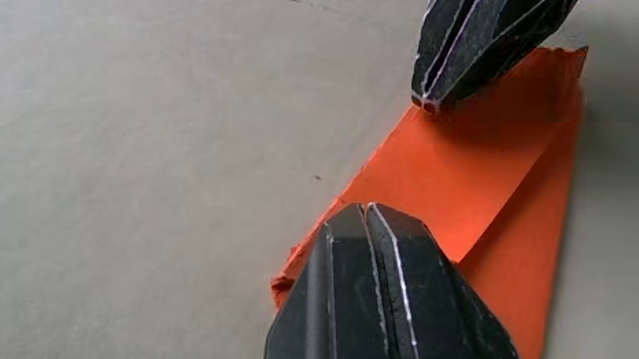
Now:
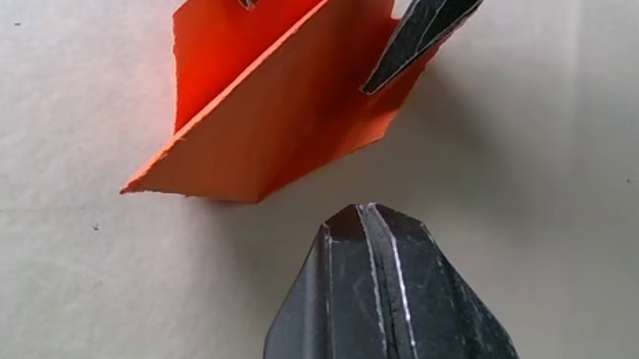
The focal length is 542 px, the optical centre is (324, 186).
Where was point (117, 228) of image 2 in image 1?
out of view
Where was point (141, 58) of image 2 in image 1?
[133, 126]
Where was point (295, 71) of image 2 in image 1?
moved
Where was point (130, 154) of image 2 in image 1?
[116, 267]
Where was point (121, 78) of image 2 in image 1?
[104, 157]
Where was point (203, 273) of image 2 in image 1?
out of view
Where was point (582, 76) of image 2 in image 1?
out of view
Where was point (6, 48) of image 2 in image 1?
out of view
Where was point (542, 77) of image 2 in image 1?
out of view
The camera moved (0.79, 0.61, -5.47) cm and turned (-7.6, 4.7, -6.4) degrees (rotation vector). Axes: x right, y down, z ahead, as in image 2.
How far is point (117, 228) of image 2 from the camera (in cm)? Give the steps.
Same point in image 1: out of view, so can't triangulate
Estimated depth ≈ 13.6 cm
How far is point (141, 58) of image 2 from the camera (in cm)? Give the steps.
Same point in image 1: (133, 126)
Lens distortion: small
Corrected for the turn = (133, 126) rotated by (7.6, -4.7, 6.4) degrees = (88, 23)
Parallax in x = 88 - 141 = -53 px
Pixels from centre = 88 - 324 = -236 px
Depth = (focal length * move right - pixels from centre * move ahead) / parallax = (542 * 0.79 - (-236) * (-5.47)) / (-53) = (428.18 - 1290.92) / (-53) = -862.74 / (-53) = 16.3 cm
